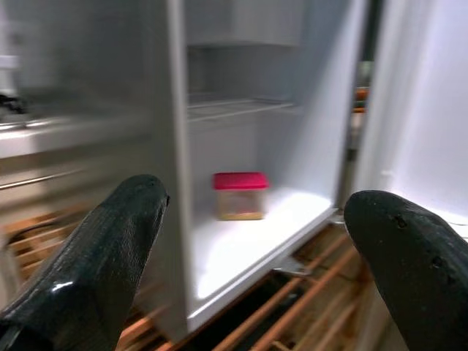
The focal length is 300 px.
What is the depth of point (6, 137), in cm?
50.1
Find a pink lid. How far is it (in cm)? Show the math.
Pixel: (240, 180)
Edges: (213, 180), (267, 180)
Apparent size = 267 − 213 = 54 px
Actual size ≈ 8.7 cm
Distance = focal length × actual size ÷ apparent size = 300 × 8.7 ÷ 54 = 48.3 cm
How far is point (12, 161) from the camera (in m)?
0.513
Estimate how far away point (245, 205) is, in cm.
47.6
